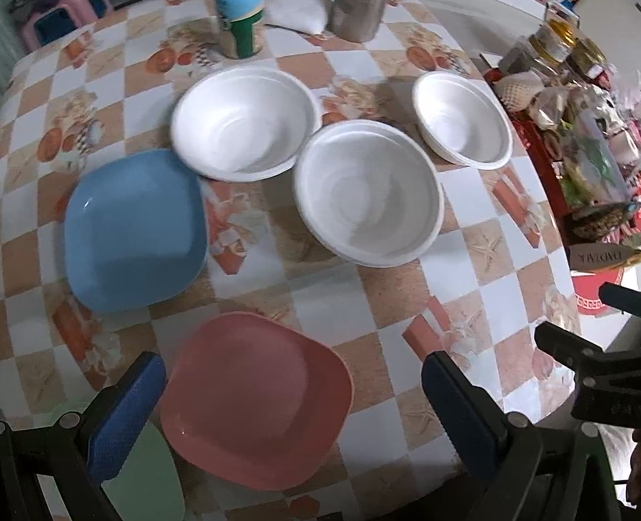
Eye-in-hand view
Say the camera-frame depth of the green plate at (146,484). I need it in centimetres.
18.9 centimeters
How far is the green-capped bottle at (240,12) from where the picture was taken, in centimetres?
22.5 centimeters
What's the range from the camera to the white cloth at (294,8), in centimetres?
29.4 centimeters
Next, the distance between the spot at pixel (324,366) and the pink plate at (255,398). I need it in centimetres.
6.4 centimeters
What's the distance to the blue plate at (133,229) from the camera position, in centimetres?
23.8 centimeters
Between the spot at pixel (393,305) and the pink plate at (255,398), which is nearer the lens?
The pink plate at (255,398)
